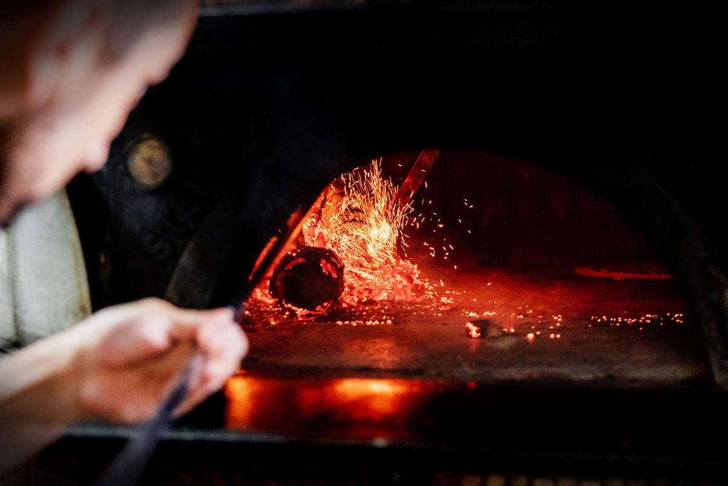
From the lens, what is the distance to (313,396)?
1732mm

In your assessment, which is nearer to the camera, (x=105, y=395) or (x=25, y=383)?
(x=25, y=383)

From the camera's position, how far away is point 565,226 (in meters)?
4.26

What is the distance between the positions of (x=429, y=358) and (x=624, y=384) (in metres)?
0.88

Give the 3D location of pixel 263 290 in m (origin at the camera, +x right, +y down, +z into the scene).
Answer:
(-0.77, 0.36, 3.08)

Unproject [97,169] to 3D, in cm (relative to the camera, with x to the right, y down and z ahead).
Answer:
(-121, -33, 182)

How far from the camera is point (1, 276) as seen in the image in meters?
2.18

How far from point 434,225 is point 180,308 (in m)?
3.09

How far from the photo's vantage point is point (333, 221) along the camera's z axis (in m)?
3.87

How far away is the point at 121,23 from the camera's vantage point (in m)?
0.87

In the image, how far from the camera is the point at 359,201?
4.09 meters

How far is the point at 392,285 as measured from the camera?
363cm

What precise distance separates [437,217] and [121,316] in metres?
3.68

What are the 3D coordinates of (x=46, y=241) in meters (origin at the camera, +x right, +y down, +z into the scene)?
(-1.57, -0.01, 1.98)

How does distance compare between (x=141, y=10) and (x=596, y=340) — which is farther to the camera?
(x=596, y=340)

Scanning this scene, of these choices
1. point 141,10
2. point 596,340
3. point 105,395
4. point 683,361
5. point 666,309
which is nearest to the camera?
point 141,10

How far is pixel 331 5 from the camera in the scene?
1389 millimetres

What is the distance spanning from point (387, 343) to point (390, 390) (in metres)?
0.57

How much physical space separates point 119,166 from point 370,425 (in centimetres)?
155

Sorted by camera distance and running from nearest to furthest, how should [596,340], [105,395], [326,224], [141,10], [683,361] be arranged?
[141,10]
[105,395]
[683,361]
[596,340]
[326,224]

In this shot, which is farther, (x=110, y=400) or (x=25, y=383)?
(x=110, y=400)

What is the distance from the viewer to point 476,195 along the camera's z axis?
14.3 feet

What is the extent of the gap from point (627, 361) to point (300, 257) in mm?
2056
